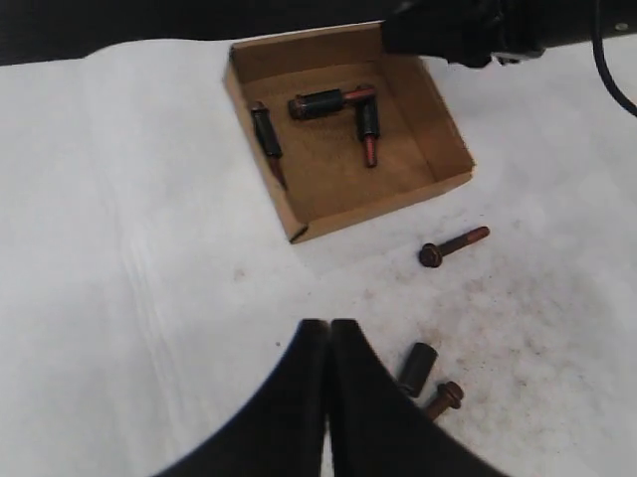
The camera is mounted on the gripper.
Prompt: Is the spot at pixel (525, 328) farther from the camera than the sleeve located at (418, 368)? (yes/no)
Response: Yes

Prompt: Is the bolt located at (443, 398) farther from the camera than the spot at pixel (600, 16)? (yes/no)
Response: Yes

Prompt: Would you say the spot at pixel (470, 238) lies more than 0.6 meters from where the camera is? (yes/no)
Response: No

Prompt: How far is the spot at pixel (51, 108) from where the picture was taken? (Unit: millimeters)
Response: The depth is 341 millimeters.

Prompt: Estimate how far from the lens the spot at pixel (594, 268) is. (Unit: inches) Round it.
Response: The depth is 18 inches.

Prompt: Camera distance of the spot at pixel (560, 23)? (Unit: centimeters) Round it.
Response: Around 25 centimeters.

